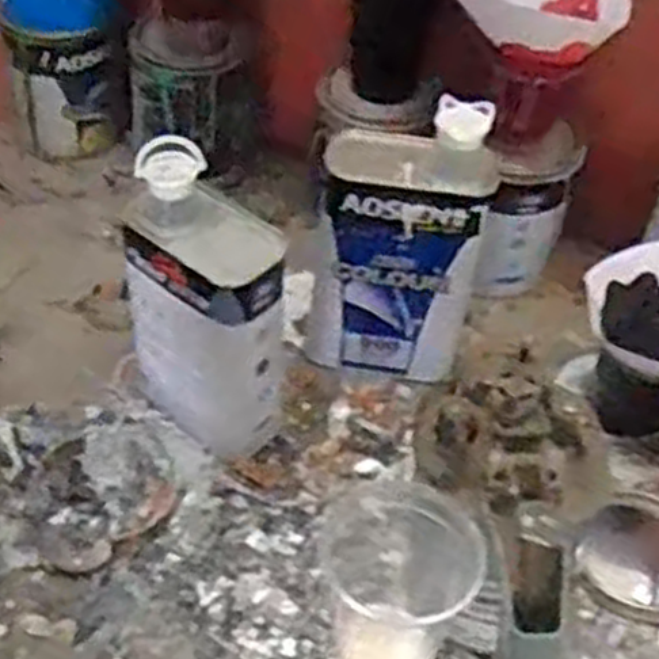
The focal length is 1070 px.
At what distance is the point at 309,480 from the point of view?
774mm

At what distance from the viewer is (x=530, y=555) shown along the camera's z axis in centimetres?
57.6

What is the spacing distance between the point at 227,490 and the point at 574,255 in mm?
347

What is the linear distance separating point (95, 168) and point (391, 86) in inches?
12.27

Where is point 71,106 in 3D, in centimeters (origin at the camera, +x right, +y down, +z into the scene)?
(-23.8, -20.6, 97.5)

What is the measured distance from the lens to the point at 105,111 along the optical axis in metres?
0.987

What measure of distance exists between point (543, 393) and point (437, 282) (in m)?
0.181

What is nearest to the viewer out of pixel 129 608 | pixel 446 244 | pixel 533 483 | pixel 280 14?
pixel 533 483

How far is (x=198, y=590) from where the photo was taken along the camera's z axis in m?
0.694

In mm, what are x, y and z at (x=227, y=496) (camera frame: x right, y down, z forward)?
(-72, 118, 755)

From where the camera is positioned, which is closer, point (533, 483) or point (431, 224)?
point (533, 483)

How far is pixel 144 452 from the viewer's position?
2.045 feet

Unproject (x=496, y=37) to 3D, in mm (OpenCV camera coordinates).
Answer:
(117, -206, 770)

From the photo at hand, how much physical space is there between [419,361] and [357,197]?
0.151 metres

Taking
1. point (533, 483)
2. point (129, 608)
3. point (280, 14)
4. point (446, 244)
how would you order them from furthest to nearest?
point (280, 14), point (446, 244), point (129, 608), point (533, 483)

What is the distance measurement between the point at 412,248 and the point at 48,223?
1.229 ft

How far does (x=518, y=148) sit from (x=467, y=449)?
33.7cm

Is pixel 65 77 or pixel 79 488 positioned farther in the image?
pixel 65 77

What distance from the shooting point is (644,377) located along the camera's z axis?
0.769 metres

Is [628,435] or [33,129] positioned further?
[33,129]

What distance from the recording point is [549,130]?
2.792ft

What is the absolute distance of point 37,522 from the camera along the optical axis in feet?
2.394

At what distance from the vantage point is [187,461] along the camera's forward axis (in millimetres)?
776
